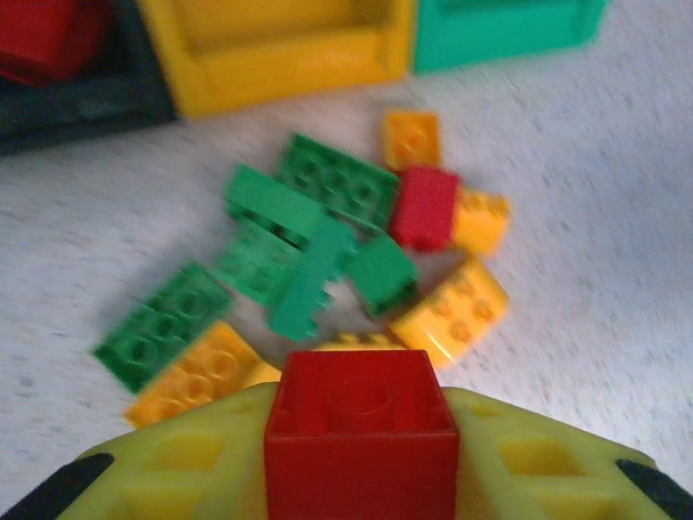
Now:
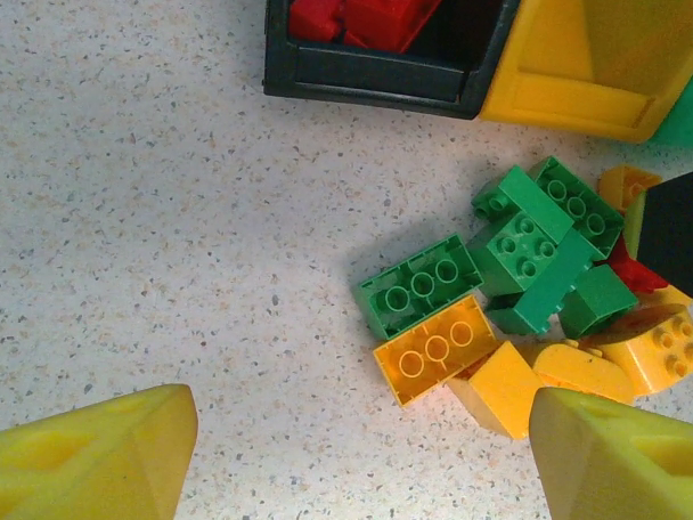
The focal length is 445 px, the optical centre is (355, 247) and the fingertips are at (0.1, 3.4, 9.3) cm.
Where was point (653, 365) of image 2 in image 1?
[442, 334]
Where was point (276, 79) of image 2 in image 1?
out of view
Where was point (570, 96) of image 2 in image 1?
[282, 60]
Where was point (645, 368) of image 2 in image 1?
[438, 339]
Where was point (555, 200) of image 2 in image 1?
[308, 182]
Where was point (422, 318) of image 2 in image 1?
[172, 361]
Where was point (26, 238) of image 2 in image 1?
out of view
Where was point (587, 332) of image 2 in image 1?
[379, 313]
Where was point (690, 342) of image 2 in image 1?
[477, 298]
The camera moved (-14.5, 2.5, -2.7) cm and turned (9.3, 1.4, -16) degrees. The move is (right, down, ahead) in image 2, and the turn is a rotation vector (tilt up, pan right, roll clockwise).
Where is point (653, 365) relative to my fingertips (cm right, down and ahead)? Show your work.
In image 1: (442, 334)
Lens distortion: small
With the camera's turn undone = (442, 334) rotated by (-9.3, -1.4, 16) degrees = (396, 431)
Shift in x = 396 - 653 = -257 px
Pixels from centre = 396 - 355 = 41 px
Depth = (focal length * move right - pixels from centre * move ahead) / shift = (445 * (-14.5) - 41 * (-2.7)) / (-257) = (-6452.5 - (-110.7)) / (-257) = -6341.8 / (-257) = 24.7 cm
Right of the camera: about 16.8 cm
Down from the camera: about 6.6 cm
From the fingertips = (right, down, depth) - fingertips = (16.8, 6.6, 24.7) - (0.1, 3.4, 9.3) = (16.7, 3.2, 15.4) cm
Between the fingers? no
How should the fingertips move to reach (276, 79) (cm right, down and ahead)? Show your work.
In image 1: out of view, so can't triangulate
Depth by eye: about 22.0 cm
Right of the camera = (x - centre x) * depth / focal length = (276 - 355) * 22.0 / 445 = -3.9 cm
Down from the camera = (y - centre y) * depth / focal length = (79 - 247) * 22.0 / 445 = -8.3 cm
From the fingertips = (right, down, depth) - fingertips = (-3.9, -8.3, 22.0) - (0.1, 3.4, 9.3) = (-4.0, -11.7, 12.7) cm
Between the fingers? no
